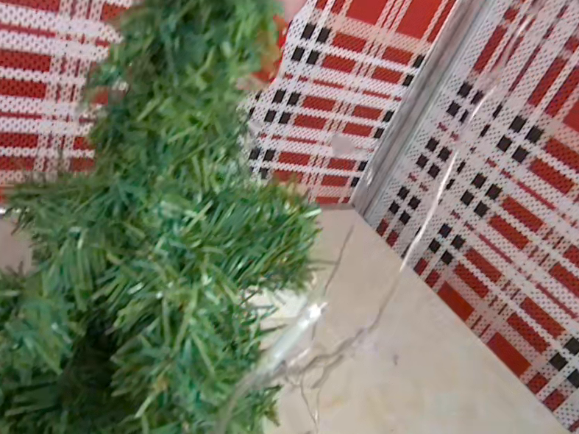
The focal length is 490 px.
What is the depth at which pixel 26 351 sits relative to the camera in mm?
172

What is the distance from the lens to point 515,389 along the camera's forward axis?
758 mm

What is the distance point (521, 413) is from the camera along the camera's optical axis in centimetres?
72.0

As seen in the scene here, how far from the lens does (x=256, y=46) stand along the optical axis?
173mm

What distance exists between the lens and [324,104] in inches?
33.93

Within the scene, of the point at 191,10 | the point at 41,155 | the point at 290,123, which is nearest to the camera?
the point at 191,10

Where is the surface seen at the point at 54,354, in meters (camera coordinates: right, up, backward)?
(-0.092, -0.050, -0.181)

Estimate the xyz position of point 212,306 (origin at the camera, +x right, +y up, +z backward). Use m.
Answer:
(-0.033, -0.035, -0.205)

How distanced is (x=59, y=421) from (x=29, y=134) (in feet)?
1.595

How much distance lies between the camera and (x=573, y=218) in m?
0.799

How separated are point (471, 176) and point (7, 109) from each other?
734 millimetres

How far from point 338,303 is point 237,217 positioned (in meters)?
0.507

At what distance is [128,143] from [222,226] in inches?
2.56

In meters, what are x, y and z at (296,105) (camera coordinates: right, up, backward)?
(0.005, 0.171, -0.833)

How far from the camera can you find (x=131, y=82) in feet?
0.591

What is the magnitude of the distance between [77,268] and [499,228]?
0.806 m

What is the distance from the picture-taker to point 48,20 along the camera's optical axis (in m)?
0.527

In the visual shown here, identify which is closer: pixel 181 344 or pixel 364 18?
pixel 181 344

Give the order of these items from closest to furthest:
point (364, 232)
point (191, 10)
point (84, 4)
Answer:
point (191, 10), point (84, 4), point (364, 232)

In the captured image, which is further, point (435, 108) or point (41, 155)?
point (435, 108)

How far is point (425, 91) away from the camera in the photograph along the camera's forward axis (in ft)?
3.098

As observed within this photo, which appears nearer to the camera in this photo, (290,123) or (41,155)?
(41,155)

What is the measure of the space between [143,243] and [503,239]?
0.790 metres
